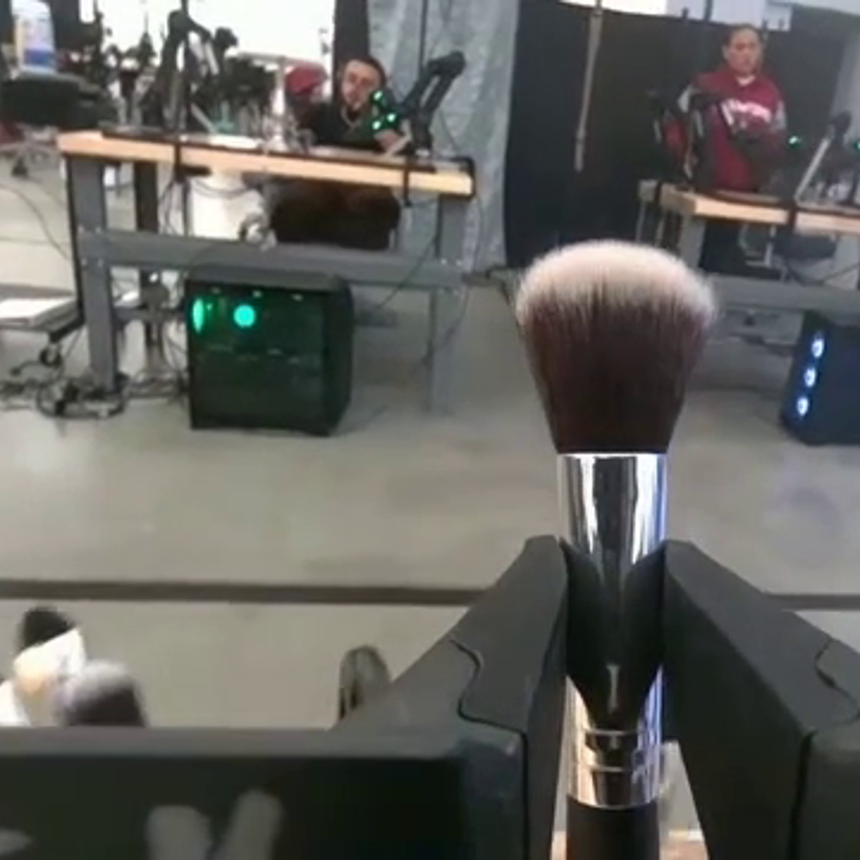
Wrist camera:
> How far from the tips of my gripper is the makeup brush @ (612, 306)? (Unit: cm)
3.6 cm
